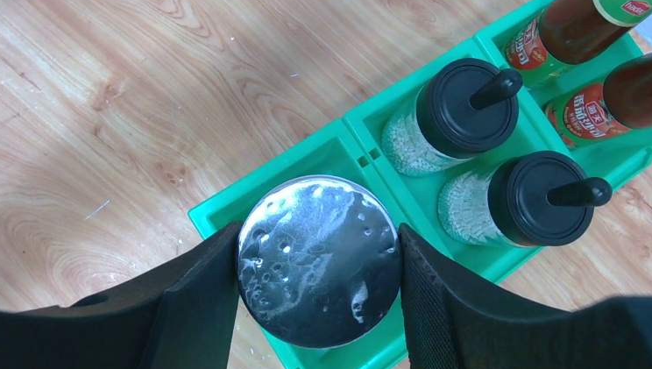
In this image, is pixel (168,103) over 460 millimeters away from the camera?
no

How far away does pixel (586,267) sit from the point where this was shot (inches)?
about 13.8 inches

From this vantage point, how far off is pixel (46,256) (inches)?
about 11.9 inches

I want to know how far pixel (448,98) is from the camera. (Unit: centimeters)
about 23.5 centimeters

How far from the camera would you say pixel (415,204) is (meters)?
about 0.259 meters

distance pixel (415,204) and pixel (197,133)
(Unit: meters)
about 0.194 meters

